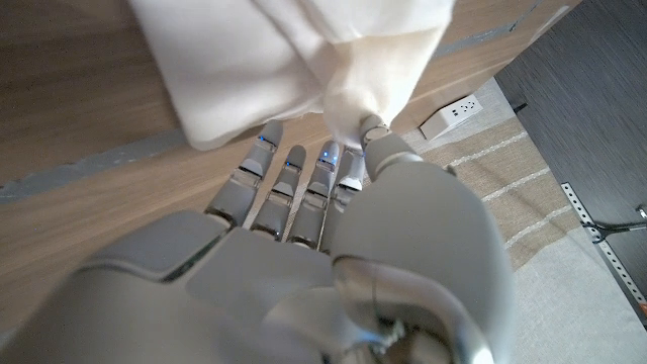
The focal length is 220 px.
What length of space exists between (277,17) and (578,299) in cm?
82.1

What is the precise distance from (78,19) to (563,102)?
6.334 feet

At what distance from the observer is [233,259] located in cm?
6.5

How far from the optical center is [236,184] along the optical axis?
4.40 inches

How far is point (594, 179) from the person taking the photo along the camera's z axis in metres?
1.283

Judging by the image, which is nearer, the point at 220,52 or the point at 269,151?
the point at 220,52

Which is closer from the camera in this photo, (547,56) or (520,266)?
(520,266)

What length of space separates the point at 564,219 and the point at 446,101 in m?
0.470

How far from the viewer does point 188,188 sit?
217 mm

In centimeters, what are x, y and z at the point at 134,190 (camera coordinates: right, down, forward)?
(-15.1, 0.0, 17.5)

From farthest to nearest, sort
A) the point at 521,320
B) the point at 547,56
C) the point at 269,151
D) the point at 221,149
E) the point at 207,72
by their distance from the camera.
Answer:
the point at 547,56 > the point at 521,320 > the point at 221,149 > the point at 269,151 > the point at 207,72

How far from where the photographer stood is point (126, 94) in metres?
0.106

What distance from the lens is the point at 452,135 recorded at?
59.1 centimetres

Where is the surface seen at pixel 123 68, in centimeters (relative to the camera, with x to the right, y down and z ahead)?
(-8.7, -4.8, 9.6)

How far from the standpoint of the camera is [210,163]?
200mm

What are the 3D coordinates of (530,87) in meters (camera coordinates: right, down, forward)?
(1.250, -0.585, 1.387)

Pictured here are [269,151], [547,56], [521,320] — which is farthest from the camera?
[547,56]

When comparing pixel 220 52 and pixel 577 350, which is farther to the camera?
pixel 577 350

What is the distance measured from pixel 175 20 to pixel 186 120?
0.059m

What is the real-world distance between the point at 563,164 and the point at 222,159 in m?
1.941

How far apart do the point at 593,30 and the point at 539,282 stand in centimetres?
138.3

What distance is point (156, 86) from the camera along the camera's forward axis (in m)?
0.111

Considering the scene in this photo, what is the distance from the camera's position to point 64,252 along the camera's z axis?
197mm
